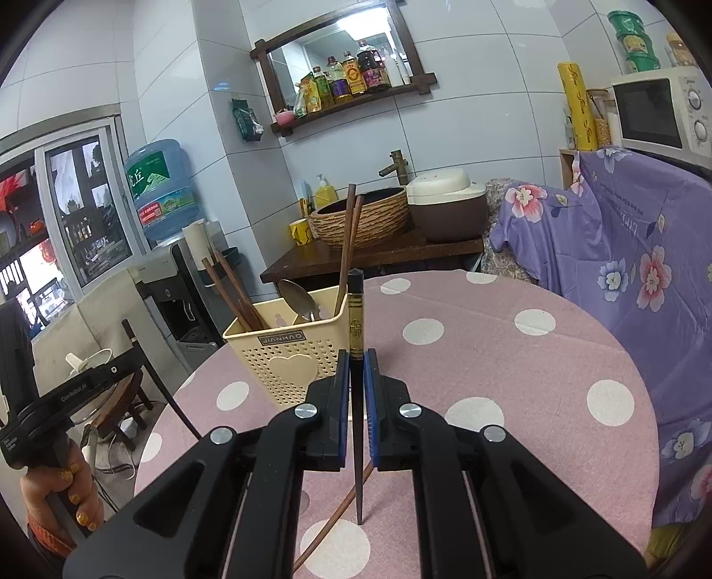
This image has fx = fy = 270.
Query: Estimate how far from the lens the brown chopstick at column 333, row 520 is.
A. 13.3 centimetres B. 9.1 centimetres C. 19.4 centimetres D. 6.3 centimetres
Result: C
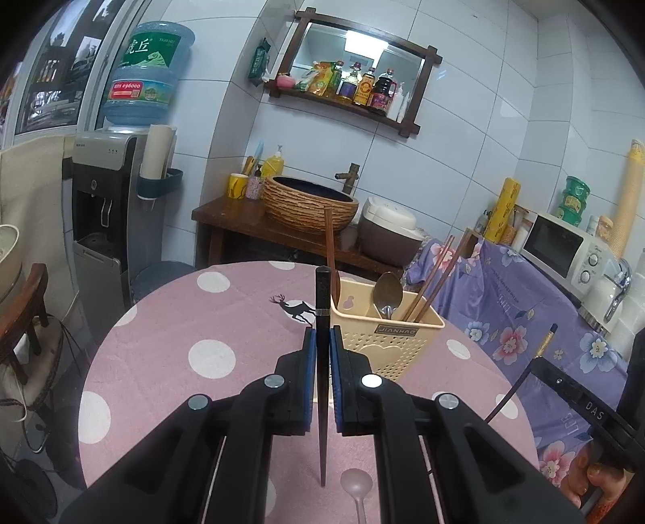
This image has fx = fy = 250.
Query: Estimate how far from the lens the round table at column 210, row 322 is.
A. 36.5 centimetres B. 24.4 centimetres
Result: A
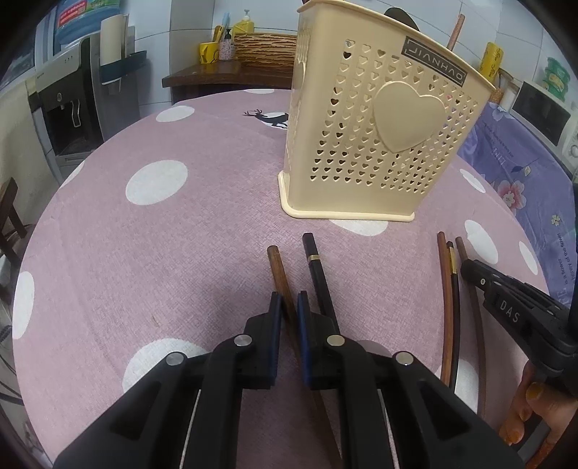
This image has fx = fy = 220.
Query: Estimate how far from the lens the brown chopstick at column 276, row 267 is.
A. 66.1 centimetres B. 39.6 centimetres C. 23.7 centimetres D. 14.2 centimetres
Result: D
